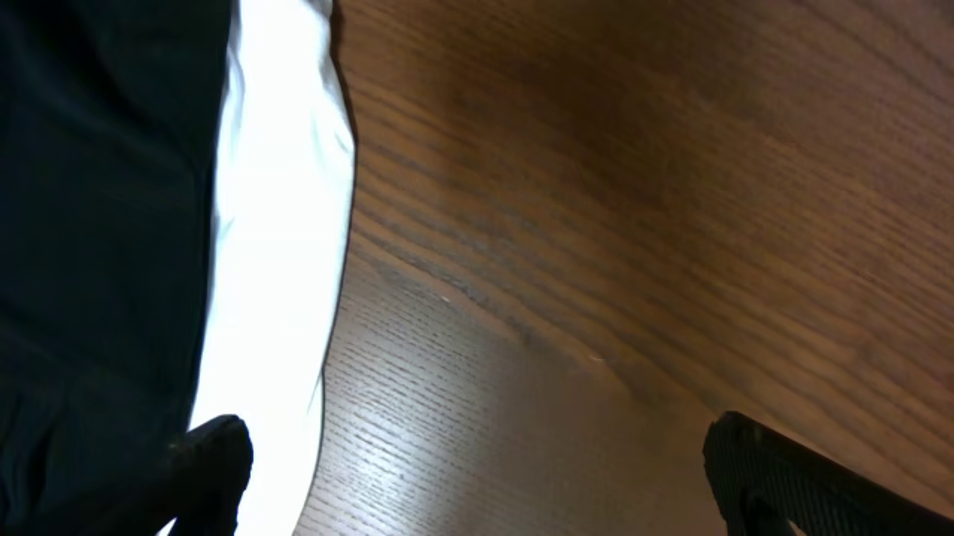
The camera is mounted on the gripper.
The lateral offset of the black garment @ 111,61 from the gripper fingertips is 15.6 centimeters left.
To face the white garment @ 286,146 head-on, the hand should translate 8.7 centimeters left and 2.6 centimeters up.
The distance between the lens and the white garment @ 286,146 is 21.8 centimeters.
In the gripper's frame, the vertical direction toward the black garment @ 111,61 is up.
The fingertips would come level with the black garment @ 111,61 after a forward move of 14.9 centimeters.
